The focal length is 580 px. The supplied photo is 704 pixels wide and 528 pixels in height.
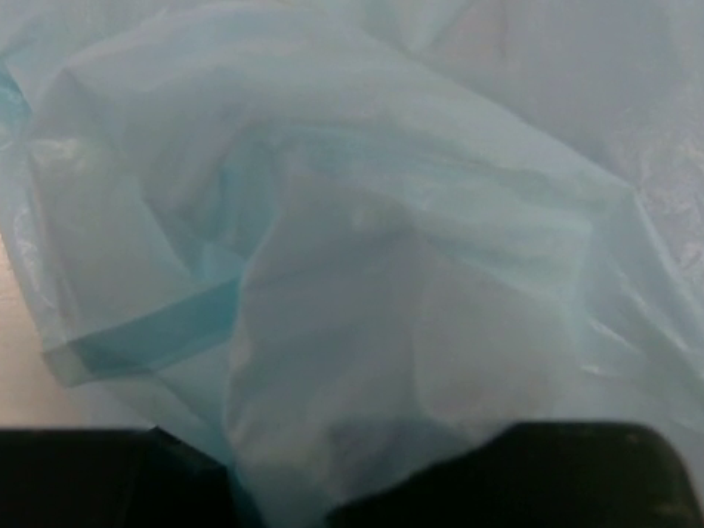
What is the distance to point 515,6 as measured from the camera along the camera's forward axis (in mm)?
207

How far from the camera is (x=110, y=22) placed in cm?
16.1

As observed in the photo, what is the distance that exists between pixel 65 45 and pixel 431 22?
0.116 metres

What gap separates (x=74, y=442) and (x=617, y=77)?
0.730 feet

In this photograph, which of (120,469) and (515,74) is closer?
(120,469)

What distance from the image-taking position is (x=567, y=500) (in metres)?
0.039

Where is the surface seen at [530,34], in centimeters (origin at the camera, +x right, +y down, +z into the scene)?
(6.3, -8.2, 20.7)

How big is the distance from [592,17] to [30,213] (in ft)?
0.664

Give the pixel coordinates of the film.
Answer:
(383, 197)

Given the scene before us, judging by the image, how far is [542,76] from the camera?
0.205 meters

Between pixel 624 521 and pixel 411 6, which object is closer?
pixel 624 521

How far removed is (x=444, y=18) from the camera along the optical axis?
0.199 metres

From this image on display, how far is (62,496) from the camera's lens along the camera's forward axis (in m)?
0.037

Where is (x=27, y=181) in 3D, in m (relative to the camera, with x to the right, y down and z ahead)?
(-0.092, -0.023, 0.160)

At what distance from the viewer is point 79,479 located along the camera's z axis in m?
0.038

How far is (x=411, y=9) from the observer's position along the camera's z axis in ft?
0.642
